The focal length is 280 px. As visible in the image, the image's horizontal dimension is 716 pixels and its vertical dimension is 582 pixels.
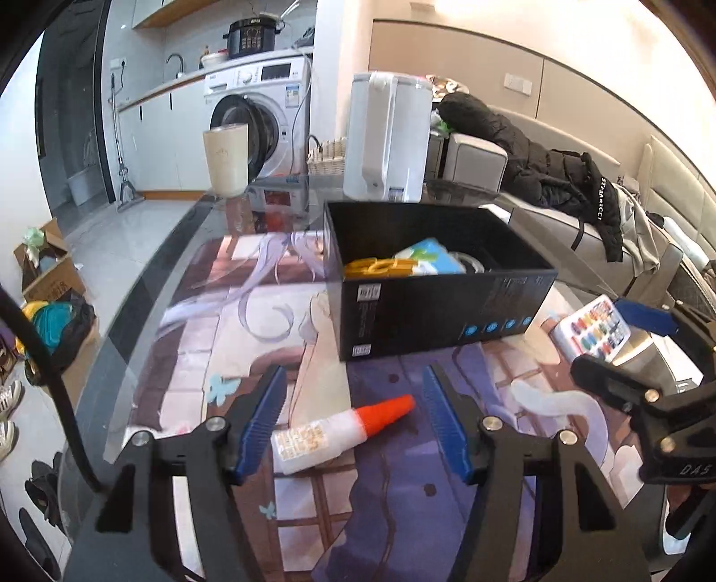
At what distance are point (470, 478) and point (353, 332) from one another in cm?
12.0

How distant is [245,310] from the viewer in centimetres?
22.4

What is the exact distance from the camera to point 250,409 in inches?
3.07

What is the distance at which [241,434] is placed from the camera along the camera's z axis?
0.220 feet

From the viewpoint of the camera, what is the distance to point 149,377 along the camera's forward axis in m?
0.160

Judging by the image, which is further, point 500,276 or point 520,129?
point 520,129

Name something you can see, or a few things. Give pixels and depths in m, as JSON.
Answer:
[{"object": "glue bottle", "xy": [334, 432], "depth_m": 0.133}, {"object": "remote", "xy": [592, 328], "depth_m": 0.119}]

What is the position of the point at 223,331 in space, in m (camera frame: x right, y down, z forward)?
(-0.108, 0.027, 0.205)

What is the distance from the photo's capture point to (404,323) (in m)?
0.175

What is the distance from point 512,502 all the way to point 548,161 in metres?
1.372

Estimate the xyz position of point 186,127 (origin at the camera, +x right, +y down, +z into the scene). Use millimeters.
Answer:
(-1036, -1035, 1196)

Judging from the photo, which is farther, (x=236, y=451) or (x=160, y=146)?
(x=160, y=146)

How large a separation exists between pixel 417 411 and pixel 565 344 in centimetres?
10.1

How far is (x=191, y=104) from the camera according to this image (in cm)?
108.6

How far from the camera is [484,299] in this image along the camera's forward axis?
17.7cm

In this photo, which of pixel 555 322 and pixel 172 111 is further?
pixel 172 111

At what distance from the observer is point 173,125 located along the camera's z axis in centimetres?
120.4

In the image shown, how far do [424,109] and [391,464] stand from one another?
1.485ft
